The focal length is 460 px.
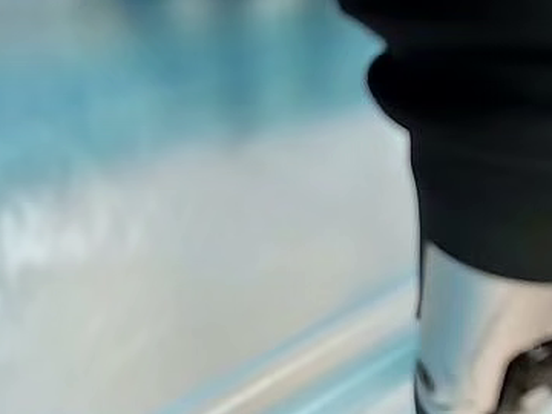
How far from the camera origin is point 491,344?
0.07 metres

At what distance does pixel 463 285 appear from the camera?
0.06 m

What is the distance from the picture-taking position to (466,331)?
0.07m

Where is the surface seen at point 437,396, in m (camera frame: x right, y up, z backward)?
(0.029, -0.034, -0.083)

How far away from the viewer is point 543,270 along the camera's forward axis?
6.0 centimetres

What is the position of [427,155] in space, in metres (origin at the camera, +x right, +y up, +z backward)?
(0.020, 0.007, -0.060)

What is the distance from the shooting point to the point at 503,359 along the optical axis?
70 mm

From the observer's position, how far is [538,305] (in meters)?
0.06

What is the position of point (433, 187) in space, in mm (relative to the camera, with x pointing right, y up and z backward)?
(22, 3, -63)

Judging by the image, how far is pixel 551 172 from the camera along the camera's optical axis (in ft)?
0.16

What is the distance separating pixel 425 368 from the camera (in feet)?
0.27

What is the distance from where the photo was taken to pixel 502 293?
63mm

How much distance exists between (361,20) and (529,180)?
1.09 inches
